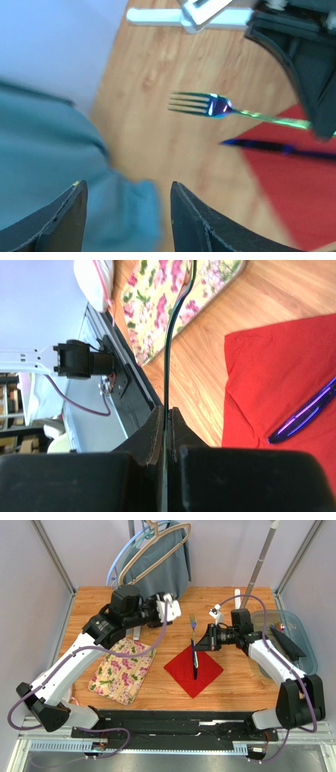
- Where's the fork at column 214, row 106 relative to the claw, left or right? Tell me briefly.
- Looks like right.
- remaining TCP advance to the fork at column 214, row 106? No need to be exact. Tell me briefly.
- Approximately 14 cm.
